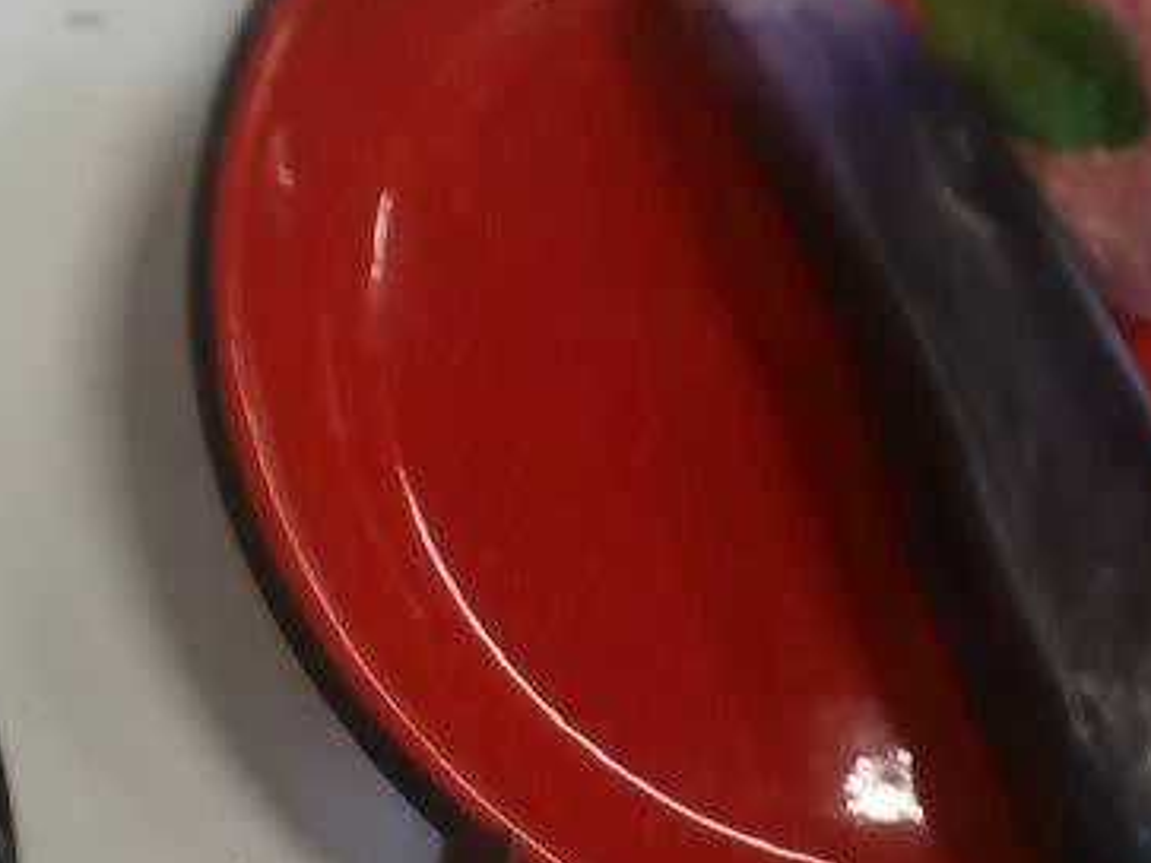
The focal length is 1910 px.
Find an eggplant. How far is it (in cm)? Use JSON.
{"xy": [1076, 575], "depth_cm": 29.3}
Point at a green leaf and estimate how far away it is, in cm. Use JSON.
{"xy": [1013, 26], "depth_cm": 32.0}
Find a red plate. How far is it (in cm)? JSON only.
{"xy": [550, 464], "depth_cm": 32.0}
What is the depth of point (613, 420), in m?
0.325
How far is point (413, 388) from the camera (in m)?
0.319
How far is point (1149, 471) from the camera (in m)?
0.299
